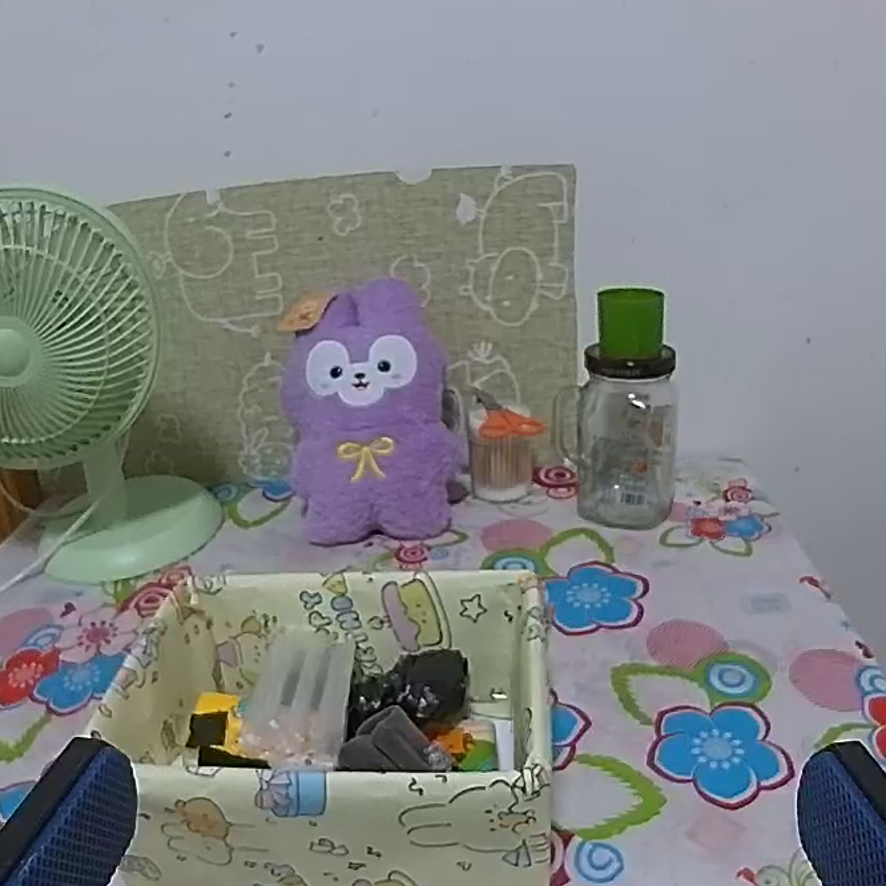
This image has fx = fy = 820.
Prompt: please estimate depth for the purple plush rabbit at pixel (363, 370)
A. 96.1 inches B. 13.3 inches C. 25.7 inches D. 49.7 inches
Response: C

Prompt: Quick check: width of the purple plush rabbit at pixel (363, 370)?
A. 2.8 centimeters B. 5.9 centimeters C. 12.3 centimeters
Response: C

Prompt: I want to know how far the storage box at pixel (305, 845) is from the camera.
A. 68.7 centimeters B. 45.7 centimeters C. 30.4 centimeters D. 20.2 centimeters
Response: C

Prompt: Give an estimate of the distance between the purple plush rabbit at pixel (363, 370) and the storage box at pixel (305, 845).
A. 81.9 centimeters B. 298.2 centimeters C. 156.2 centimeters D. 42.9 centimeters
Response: D

